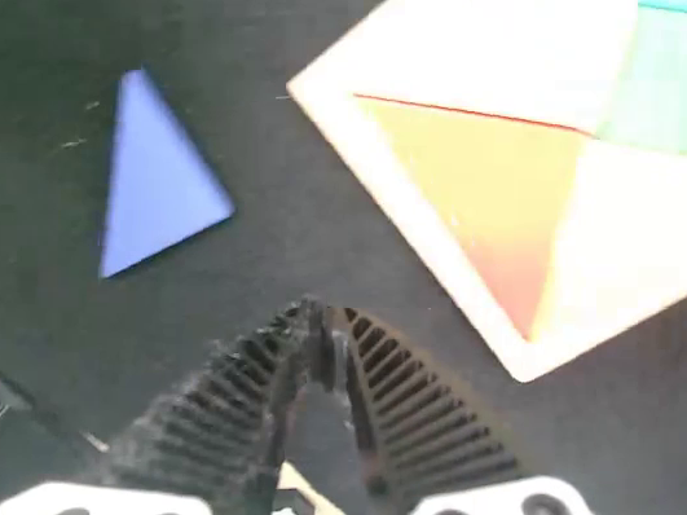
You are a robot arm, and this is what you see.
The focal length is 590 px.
> Please compute the straight-line distance between the point at (280, 142) and the point at (379, 115). Use inches. Just the number.
1.2
> From the camera, how far is the point at (578, 465)? Use inches. Just the number.
8.8
> How far is the point at (186, 201) from me, looking through this camera? Use inches. Just the number.
7.0
> Work out how far the point at (439, 322) is from the camera's viewpoint. Use inches. Just the number.
7.8
> What's the spatial distance between the point at (439, 322) and the point at (186, 201)? Use inches. Just the number.
3.6
> Can you estimate how far the point at (578, 465) is from the point at (395, 214)? Use inches. Just the number.
4.9
> What's the depth of the point at (379, 115) in this frame? Use inches. Just the number.
6.7
